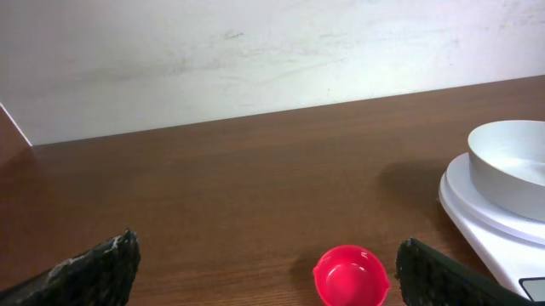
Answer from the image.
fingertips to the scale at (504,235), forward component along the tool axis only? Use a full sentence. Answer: Along the tool axis, the scale sits beyond the tool tip by 11.9 cm.
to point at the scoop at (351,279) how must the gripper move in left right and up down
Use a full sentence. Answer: Aligning the claw with the scoop at (351,279) in the end effector's frame takes 7.0 cm to the right and 13.5 cm down.
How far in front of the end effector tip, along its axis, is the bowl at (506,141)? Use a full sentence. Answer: For the fingertips to be even with the bowl at (506,141), the arm must advance 20.4 cm.
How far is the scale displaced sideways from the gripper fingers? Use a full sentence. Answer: The lateral move that lines the hand up with the scale is 20.9 cm to the right.
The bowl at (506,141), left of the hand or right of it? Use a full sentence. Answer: Horizontally, the bowl at (506,141) is offset from the gripper to the right.
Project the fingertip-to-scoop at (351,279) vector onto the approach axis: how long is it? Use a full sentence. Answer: Moving straight along its axis, the tool tip reaches the level of the scoop at (351,279) after 9.9 cm.
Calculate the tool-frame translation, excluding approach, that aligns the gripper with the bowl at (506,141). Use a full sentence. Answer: It's 25.5 cm to the right and 4.7 cm down in the gripper's frame.
